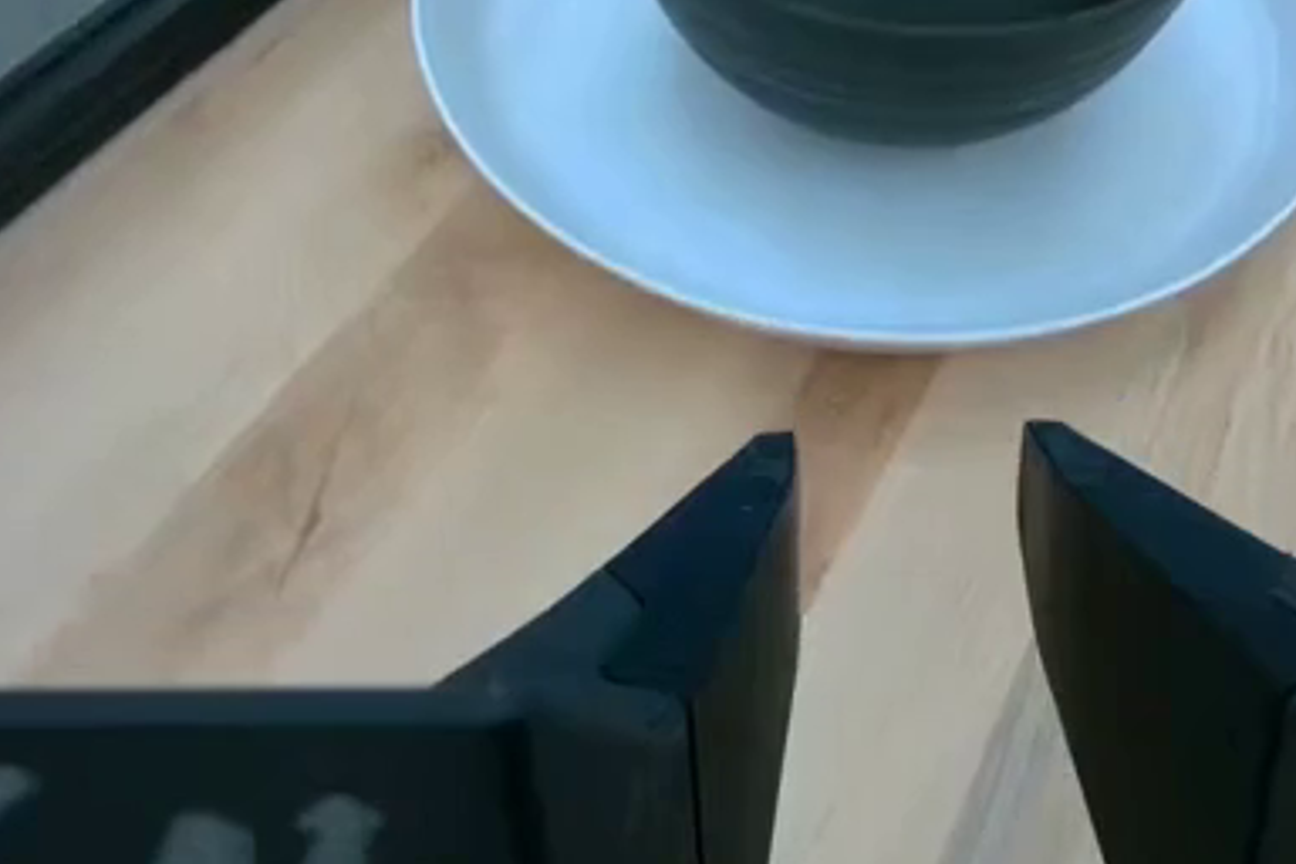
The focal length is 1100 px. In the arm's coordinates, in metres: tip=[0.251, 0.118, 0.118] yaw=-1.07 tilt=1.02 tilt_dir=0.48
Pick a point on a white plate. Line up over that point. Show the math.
White plate: pixel (1014, 237)
Spot straight below the gripper: (834, 789)
Error right in the image ≈ 0.045 m
Error up in the image ≈ 0.127 m
Image right, in the arm's axes = (cos(yaw), sin(yaw)) = (cos(-1.07), sin(-1.07)) = (0.480, -0.877)
Image up, in the arm's axes = (-sin(yaw), cos(yaw)) = (0.877, 0.480)
Move = error right × image right + error up × image up = 0.045 × (0.480, -0.877) + 0.127 × (0.877, 0.480) = (0.133, 0.021) m
New position = tip + move = (0.251, 0.118) + (0.133, 0.021) = (0.384, 0.139) m
Distance to move = √(0.133² + 0.021²) = 0.135 m
Lined up to begin with (within 0.02 m)? 0.135 ≥ 0.02, so no
